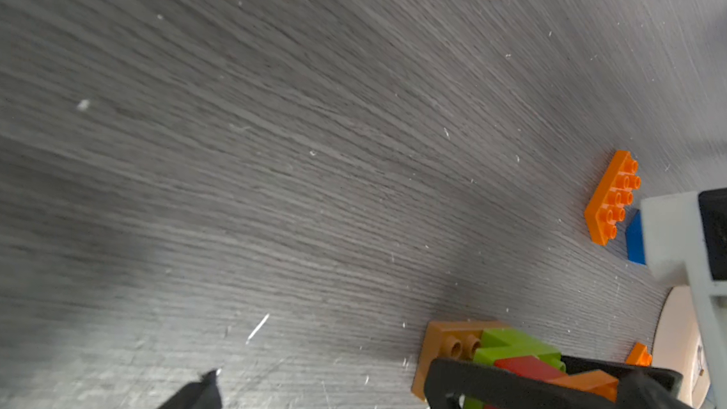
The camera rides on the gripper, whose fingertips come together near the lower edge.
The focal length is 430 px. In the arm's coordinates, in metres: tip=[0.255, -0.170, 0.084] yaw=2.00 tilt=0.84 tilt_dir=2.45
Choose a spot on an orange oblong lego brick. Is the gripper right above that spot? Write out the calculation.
Orange oblong lego brick: pixel (614, 191)
Spot straight below the gripper: (262, 304)
Error right in the picture ≈ 0.267 m
Error up in the picture ≈ 0.001 m
Picture right, in the arm's axes = (cos(yaw), sin(yaw)) = (cos(2.00), sin(2.00)) = (-0.416, 0.909)
Picture up, in the arm's axes = (-sin(yaw), cos(yaw)) = (-0.909, -0.416)
Move = error right × picture right + error up × picture up = 0.267 × (-0.416, 0.909) + 0.001 × (-0.909, -0.416) = (-0.112, 0.242) m
New position = tip + move = (0.255, -0.170) + (-0.112, 0.242) = (0.143, 0.072) m
Length of the move = √((-0.112)² + 0.242²) = 0.267 m
Lined up (within 0.02 m)? 0.267 ≥ 0.02, so no
